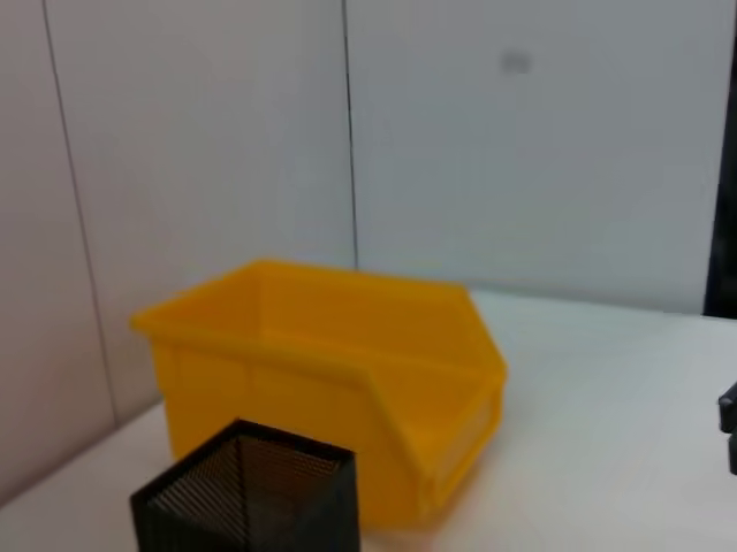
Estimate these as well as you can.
Relative to the camera, pixel (426, 516) sits at a depth of 17.4in.
By my estimate, pixel (278, 115) is 28.0in from the camera.
Straight-line distance, pixel (278, 115) to pixel (638, 212): 15.1in.
In terms of distance to the camera, between pixel (135, 156) and pixel (638, 212) the larger belongs to pixel (638, 212).
Along the camera's viewing axis, pixel (719, 133) is 26.8in out.
